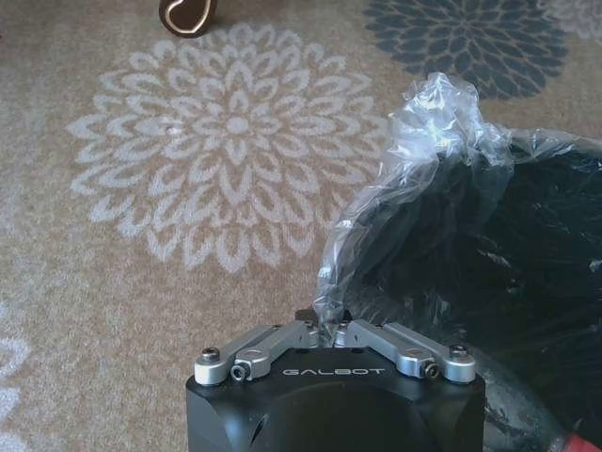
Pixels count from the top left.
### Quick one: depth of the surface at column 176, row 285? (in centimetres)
42.5

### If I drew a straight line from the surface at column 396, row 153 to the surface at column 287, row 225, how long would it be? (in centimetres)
28.9

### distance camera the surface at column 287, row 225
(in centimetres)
47.0

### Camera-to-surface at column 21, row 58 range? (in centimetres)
55.4

